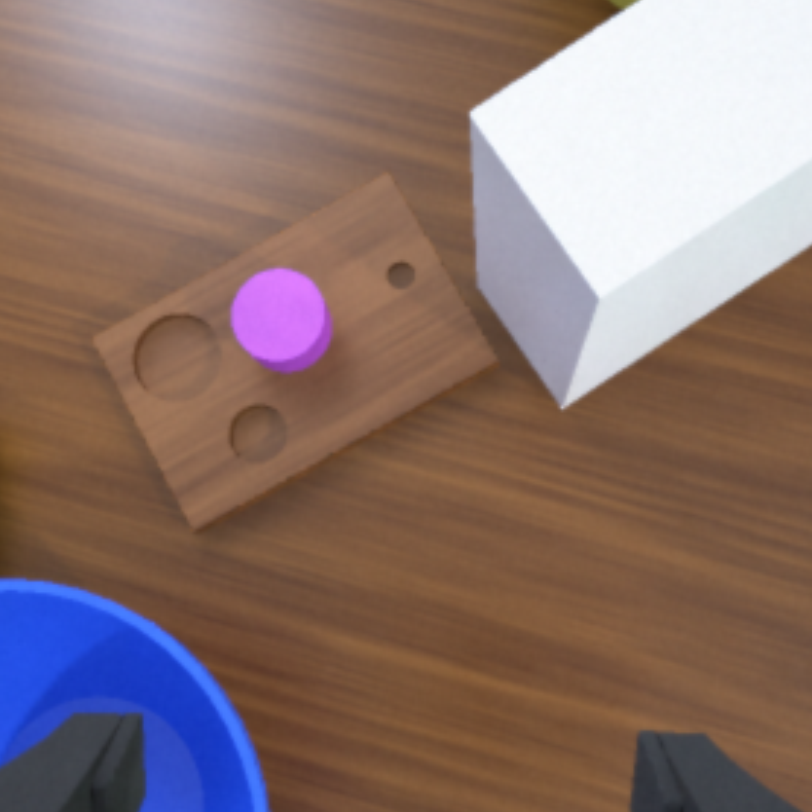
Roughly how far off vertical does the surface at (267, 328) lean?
90 degrees

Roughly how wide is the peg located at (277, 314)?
3 cm

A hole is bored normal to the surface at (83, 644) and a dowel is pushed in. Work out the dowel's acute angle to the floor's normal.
62 degrees

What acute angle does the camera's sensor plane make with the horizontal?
12 degrees

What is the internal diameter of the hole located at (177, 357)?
3 cm

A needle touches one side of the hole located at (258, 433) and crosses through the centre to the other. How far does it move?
2 cm

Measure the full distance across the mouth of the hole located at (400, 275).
1 cm

